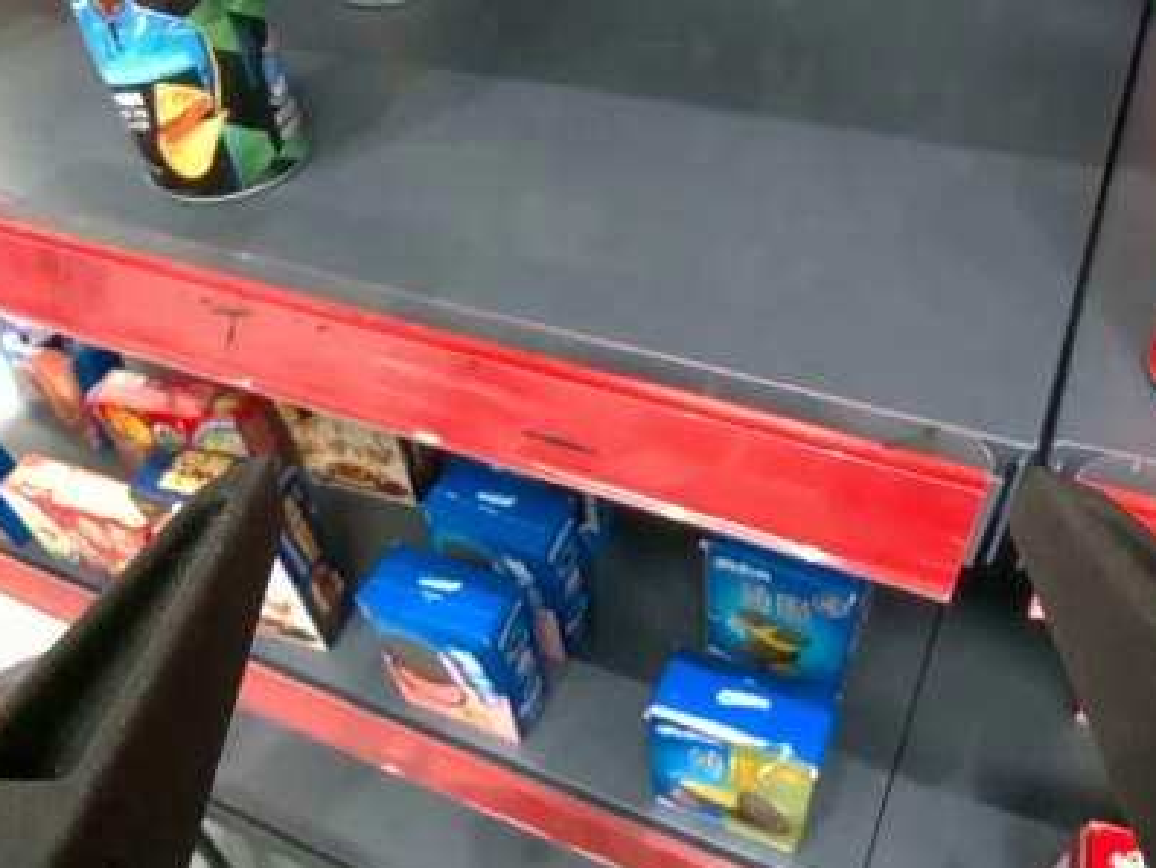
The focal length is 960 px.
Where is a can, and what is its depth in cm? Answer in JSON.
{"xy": [187, 53], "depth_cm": 32.8}
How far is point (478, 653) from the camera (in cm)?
58.2
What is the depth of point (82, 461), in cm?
85.1
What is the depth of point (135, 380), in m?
0.774
